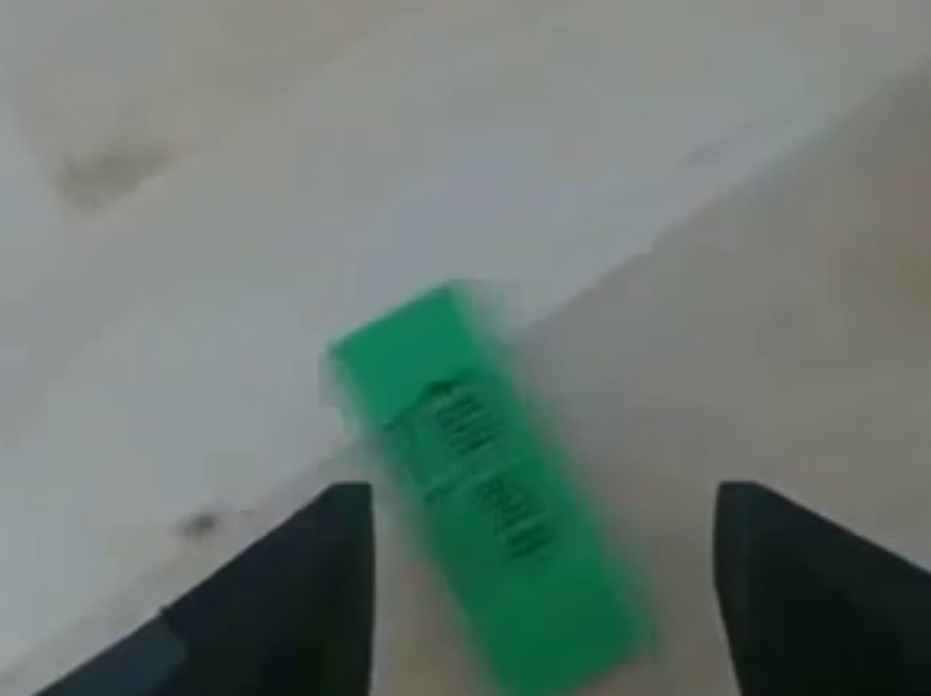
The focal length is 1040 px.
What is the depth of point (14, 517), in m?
0.134
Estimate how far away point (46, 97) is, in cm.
14.7
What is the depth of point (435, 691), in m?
0.125
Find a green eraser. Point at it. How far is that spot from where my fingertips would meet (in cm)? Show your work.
Where the fingertips would meet: at (550, 534), depth: about 11.0 cm
Green eraser: at (489, 501), depth: about 12.3 cm
Forward = object depth - fingertip depth = 12.3 - 11.0 = 1.3 cm
Right of the fingertips: about -0.6 cm
Down from the fingertips: about -0.1 cm
Straight-line distance = sqrt(forward^2 + right^2 + down^2) = sqrt(1.3^2 + (-0.6)^2 + (-0.1)^2) = 1.4 cm
